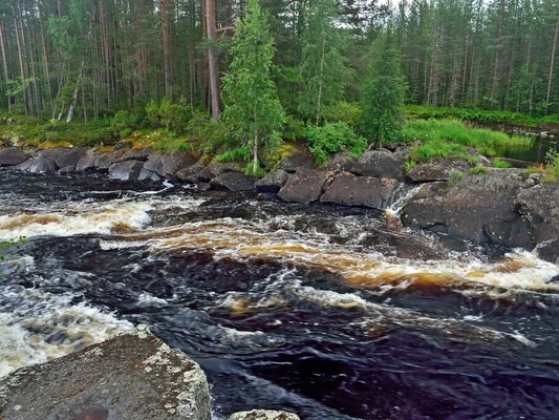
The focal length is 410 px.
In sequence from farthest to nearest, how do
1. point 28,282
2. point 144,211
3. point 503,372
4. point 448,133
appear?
point 448,133, point 144,211, point 28,282, point 503,372

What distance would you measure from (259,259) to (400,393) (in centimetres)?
627

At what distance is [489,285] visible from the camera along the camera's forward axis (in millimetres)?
10253

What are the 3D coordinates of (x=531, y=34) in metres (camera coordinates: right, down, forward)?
(36.40, -25.39, 59.27)

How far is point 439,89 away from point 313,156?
57962 millimetres

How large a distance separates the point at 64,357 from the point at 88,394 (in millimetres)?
1037

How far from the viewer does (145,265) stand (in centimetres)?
1186

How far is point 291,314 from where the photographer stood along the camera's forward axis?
29.5 feet

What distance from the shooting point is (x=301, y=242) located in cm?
1363

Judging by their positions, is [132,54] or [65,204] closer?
[65,204]

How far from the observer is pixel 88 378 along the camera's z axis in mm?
4704

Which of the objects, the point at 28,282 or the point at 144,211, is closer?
the point at 28,282

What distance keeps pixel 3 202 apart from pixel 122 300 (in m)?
13.3

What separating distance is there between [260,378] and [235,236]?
25.0 feet

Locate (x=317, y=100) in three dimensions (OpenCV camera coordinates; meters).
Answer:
(2.19, -6.36, 23.84)

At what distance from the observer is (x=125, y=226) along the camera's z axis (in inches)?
617

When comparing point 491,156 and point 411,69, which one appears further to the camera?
point 411,69

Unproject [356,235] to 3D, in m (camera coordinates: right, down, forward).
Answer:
(2.64, 0.89, 14.15)

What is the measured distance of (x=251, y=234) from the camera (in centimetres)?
1436

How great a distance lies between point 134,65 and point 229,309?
119 feet

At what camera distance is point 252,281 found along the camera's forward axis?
35.0 ft

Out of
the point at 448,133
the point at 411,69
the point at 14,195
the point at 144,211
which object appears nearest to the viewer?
the point at 144,211

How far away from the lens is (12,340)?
24.8 feet
